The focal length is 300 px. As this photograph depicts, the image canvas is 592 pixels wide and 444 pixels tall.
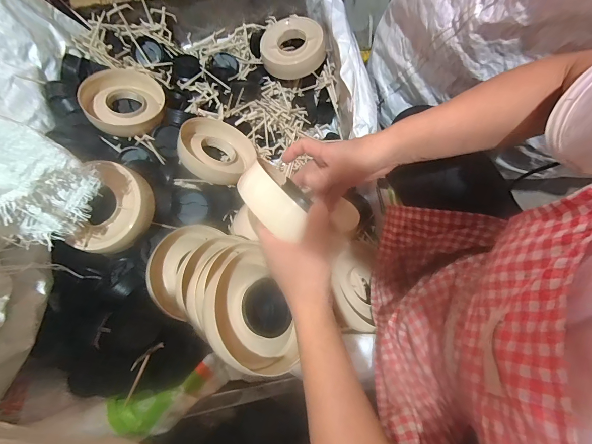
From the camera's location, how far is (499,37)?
1.270ft

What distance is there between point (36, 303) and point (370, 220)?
1.934 feet

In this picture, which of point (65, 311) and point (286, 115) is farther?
point (286, 115)

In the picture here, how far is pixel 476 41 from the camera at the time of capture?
0.409 m

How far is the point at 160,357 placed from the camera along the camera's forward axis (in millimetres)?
539

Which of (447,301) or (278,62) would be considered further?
(278,62)

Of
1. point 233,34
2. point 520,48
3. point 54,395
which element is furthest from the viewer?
point 233,34

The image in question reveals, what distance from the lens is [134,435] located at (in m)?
0.414

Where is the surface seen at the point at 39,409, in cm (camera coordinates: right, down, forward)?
(-39.2, 28.5, 46.4)

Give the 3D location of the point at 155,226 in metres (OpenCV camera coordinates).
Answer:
(-0.258, 0.009, 0.560)

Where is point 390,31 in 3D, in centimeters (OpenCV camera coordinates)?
(19.2, -38.4, 61.4)

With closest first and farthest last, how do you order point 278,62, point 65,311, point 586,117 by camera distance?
point 586,117
point 65,311
point 278,62

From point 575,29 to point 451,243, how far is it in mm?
274

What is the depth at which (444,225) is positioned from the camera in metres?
0.473

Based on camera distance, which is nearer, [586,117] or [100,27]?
[586,117]

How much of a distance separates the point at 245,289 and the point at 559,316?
0.324 meters

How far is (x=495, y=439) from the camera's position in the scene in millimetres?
229

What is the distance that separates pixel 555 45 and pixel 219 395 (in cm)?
61.7

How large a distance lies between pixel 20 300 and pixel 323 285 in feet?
1.372

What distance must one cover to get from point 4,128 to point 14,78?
336mm

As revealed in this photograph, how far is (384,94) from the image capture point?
2.230 feet

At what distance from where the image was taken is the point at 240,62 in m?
0.814

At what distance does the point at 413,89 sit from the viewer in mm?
598
